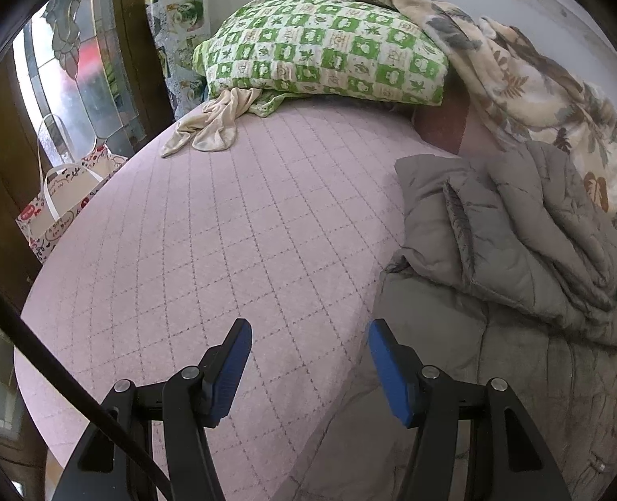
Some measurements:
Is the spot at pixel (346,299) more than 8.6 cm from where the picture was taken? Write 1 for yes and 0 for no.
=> 1
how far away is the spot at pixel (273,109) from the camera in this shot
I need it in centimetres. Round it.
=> 43 cm
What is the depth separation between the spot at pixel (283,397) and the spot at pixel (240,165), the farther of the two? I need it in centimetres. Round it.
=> 18 cm
